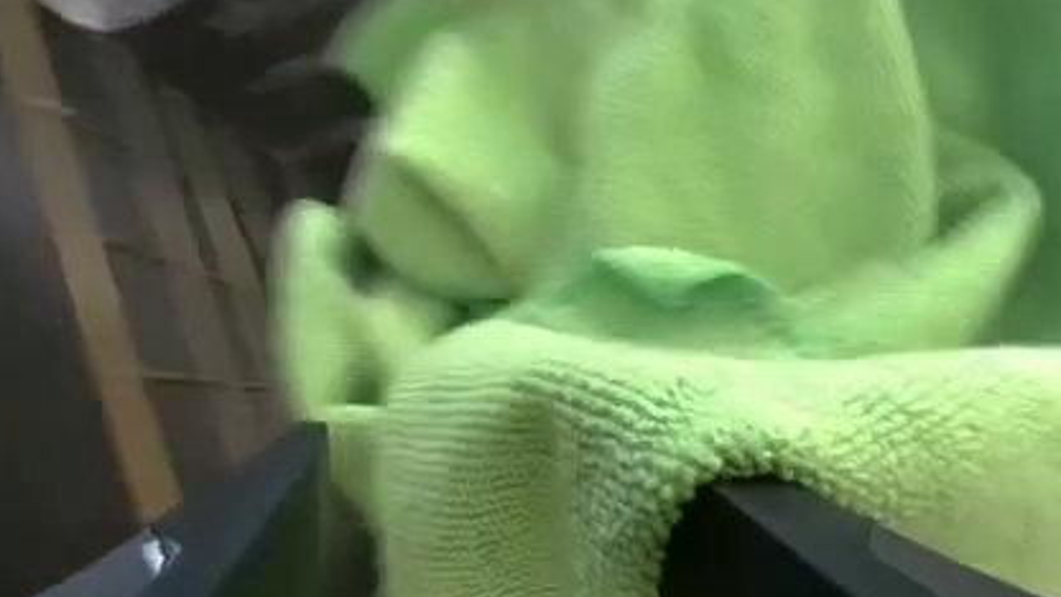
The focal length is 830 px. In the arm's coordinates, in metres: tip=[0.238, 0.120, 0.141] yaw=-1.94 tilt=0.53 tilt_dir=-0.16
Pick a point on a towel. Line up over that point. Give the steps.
Towel: pixel (743, 235)
Where the gripper would land: (505, 466)
Offset right in the image ≈ 0.051 m
Offset up in the image ≈ 0.050 m
Image right, in the arm's axes = (cos(yaw), sin(yaw)) = (cos(-1.94), sin(-1.94)) = (-0.361, -0.933)
Image up, in the arm's axes = (-sin(yaw), cos(yaw)) = (0.933, -0.361)
Move = offset right * image right + offset up * image up = 0.051 * (-0.361, -0.933) + 0.050 * (0.933, -0.361) = (0.028, -0.066) m
Target = tip + move = (0.238, 0.120) + (0.028, -0.066) = (0.266, 0.054) m
Length of the move = sqrt(0.028^2 + (-0.066)^2) = 0.072 m
Lined up before the move (within 0.02 m)? 0.072 >= 0.02, so no
